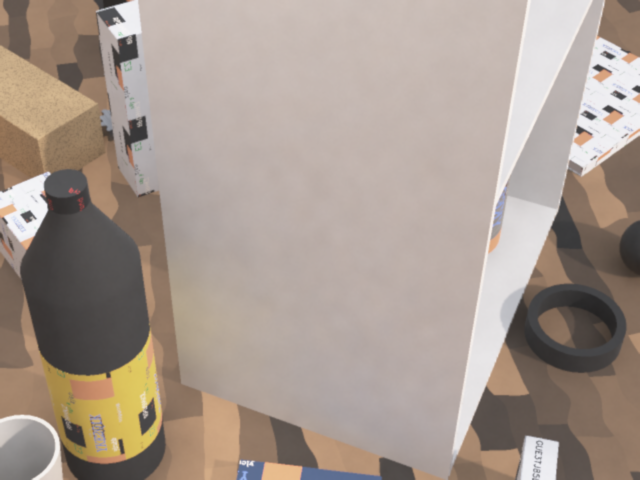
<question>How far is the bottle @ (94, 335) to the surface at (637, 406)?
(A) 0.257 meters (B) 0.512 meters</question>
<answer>B</answer>
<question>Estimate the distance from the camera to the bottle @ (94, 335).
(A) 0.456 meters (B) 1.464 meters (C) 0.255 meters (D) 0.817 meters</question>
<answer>D</answer>
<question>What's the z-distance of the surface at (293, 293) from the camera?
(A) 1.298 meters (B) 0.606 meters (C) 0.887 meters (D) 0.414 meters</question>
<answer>C</answer>
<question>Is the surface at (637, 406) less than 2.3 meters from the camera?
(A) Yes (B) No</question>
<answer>A</answer>
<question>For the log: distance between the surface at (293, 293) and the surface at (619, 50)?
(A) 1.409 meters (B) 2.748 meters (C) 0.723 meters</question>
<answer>C</answer>
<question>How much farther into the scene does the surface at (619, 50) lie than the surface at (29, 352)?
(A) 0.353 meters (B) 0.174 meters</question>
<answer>A</answer>
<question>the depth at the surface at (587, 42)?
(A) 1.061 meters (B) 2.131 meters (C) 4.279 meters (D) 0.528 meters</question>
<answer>A</answer>
